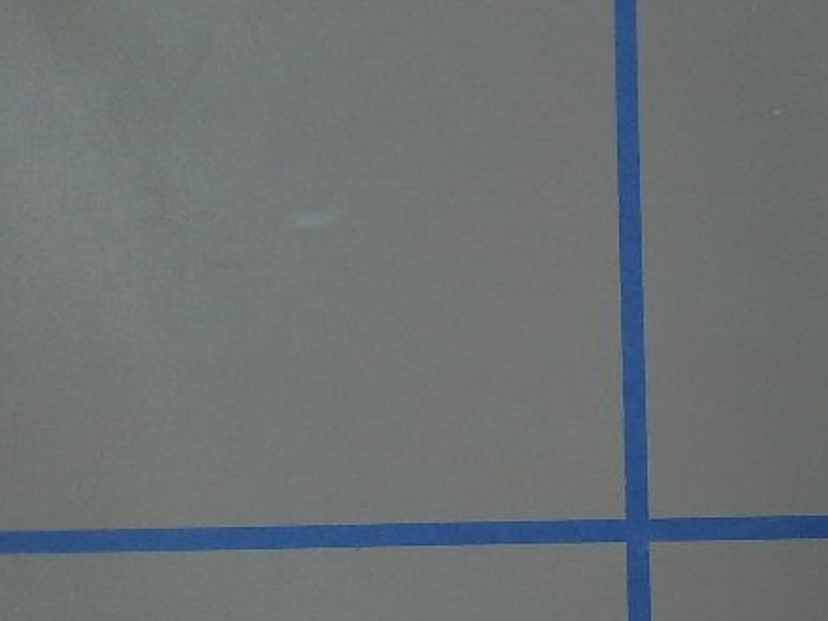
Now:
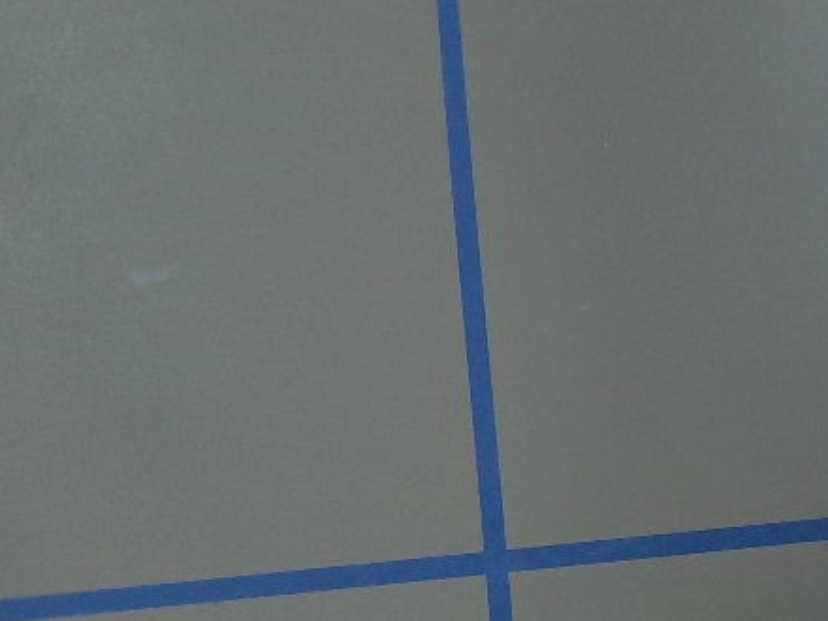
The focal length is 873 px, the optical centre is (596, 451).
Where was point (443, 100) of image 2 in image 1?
[614, 59]
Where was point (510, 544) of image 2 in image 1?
[653, 514]
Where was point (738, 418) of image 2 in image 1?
out of view
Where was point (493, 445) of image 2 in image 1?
[642, 411]
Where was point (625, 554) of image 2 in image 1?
[769, 533]
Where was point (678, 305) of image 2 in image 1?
out of view
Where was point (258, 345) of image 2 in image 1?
[415, 295]
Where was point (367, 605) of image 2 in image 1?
[506, 562]
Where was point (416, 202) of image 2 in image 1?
[581, 161]
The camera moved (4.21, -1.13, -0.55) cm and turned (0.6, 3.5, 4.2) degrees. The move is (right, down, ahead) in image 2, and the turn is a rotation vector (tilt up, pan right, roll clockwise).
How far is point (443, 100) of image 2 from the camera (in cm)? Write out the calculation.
In image 1: (614, 59)
Lens distortion: small
Without the rotation = (614, 59) rotated by (-0.6, -3.5, -4.2) degrees = (532, 71)
Disparity in x = 532 - 443 = 89 px
Pixels from centre = 532 - 596 = -64 px
Depth = (focal length · move right - pixels from centre · move ahead) / disparity = (873 · 4.21 - (-64) · (-0.55)) / 89 = (3675.33 - 35.2) / 89 = 3640.13 / 89 = 40.9 cm
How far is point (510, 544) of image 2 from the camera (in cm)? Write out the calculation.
In image 1: (653, 514)
Lens distortion: small
Without the rotation = (653, 514) rotated by (-0.6, -3.5, -4.2) degrees = (604, 521)
Disparity in x = 604 - 510 = 94 px
Pixels from centre = 604 - 596 = 8 px
Depth = (focal length · move right - pixels from centre · move ahead) / disparity = (873 · 4.21 - 8 · (-0.55)) / 94 = (3675.33 - (-4.4)) / 94 = 3679.73 / 94 = 39.1 cm
